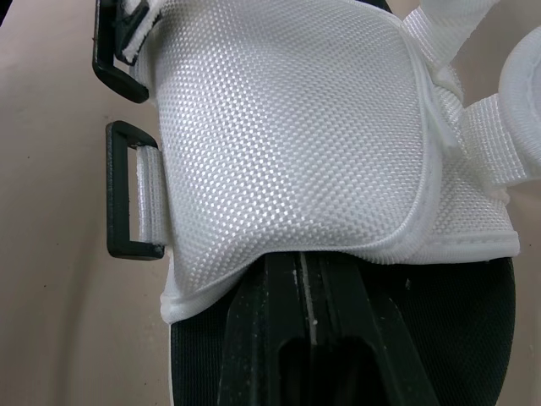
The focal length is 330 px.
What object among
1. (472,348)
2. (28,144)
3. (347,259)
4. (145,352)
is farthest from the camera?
(28,144)

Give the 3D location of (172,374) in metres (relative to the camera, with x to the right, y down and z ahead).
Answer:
(-0.026, 0.045, 0.086)

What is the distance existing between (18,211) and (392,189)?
16.2 centimetres

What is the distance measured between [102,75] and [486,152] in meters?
0.104

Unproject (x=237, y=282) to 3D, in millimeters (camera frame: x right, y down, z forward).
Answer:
(-7, 17, 69)

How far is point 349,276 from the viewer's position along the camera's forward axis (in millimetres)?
61

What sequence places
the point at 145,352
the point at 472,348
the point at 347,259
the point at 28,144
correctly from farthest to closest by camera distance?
the point at 28,144 → the point at 145,352 → the point at 472,348 → the point at 347,259

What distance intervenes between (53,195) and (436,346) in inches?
6.42

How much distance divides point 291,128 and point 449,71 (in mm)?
71

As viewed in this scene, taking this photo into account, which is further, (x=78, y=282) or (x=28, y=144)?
(x=28, y=144)

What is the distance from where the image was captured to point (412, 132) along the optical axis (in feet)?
0.272

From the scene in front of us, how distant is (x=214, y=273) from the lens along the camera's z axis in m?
0.069

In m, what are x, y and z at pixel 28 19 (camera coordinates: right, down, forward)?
(-0.175, -0.131, 0.240)

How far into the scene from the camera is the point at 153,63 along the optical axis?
9.1 cm

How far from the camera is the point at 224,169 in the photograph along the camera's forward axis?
7.3cm

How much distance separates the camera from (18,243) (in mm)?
141

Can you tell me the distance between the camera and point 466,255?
0.269 feet

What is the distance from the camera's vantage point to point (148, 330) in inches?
4.58

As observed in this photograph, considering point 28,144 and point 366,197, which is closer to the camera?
point 366,197

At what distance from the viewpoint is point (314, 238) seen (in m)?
0.063

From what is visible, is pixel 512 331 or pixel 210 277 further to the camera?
pixel 512 331

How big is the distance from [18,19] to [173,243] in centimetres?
26.7
